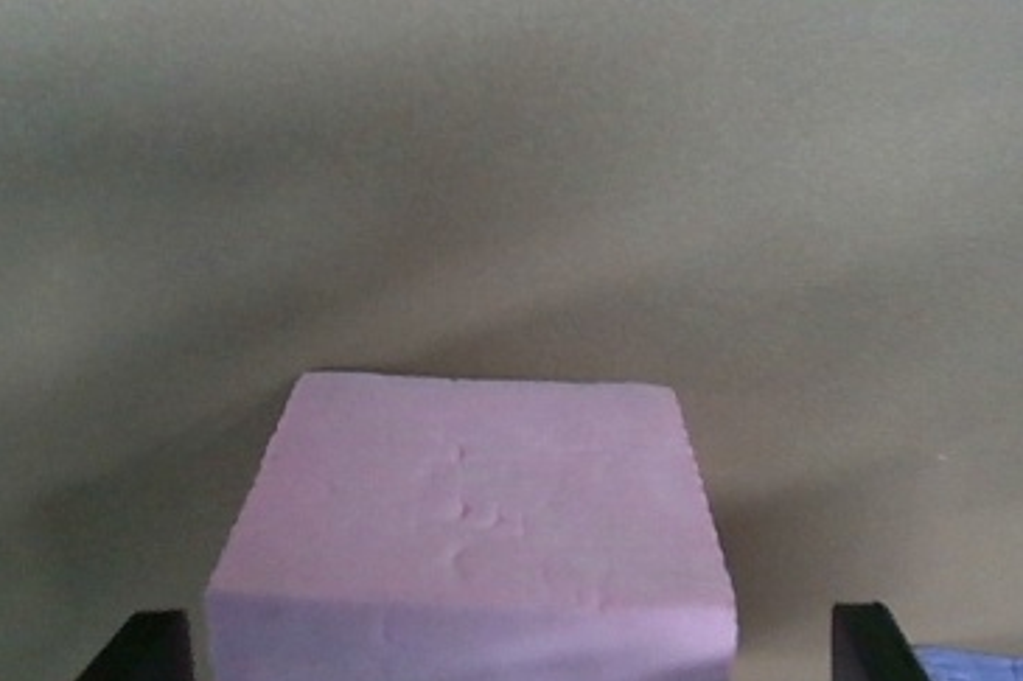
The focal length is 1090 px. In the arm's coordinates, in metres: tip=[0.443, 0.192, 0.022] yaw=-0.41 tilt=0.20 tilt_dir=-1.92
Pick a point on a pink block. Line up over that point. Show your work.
Pink block: at (472, 612)
Going straight down, the gripper lands at: (515, 620)
Error right in the image ~ -0.003 m
Error up in the image ~ 0.025 m
Image right, in the arm's axes = (cos(yaw), sin(yaw)) = (cos(-0.41), sin(-0.41)) = (0.917, -0.399)
Image up, in the arm's axes = (-sin(yaw), cos(yaw)) = (0.399, 0.917)
Move = error right * image right + error up * image up = -0.003 * (0.917, -0.399) + 0.025 * (0.399, 0.917) = (0.007, 0.024) m
Target = tip + move = (0.443, 0.192) + (0.007, 0.024) = (0.450, 0.216) m
Distance to move = sqrt(0.007**2 + 0.024**2) = 0.025 m
Already lined up (within 0.02 m)? 0.025 >= 0.02, so no
